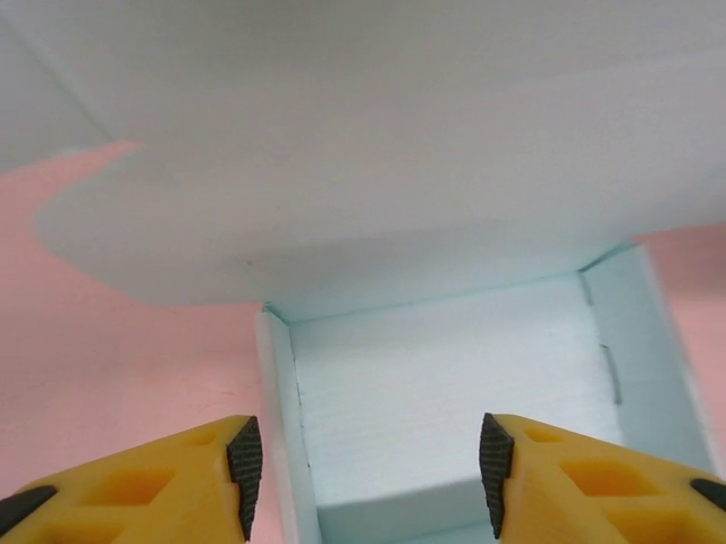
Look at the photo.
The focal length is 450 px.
<question>How far does the camera sit from pixel (x=608, y=450) in cm?</question>
<answer>7.2</answer>
<question>For this image, is pixel (x=545, y=434) less than 20 centimetres away from the camera?</question>
<answer>Yes</answer>
<question>If I'm looking through this camera, how far away is pixel (x=693, y=280) in cm?</question>
<answer>21.1</answer>
<question>Do you think pixel (x=159, y=506) or pixel (x=31, y=434) is closer to the camera?</question>
<answer>pixel (x=159, y=506)</answer>
<question>Give me the range from the camera to pixel (x=481, y=306). Answer in cm.</question>
<answer>20.8</answer>
<question>Based on this photo, what's the distance between pixel (x=545, y=434) and pixel (x=31, y=434) in cm?</question>
<answer>21.8</answer>
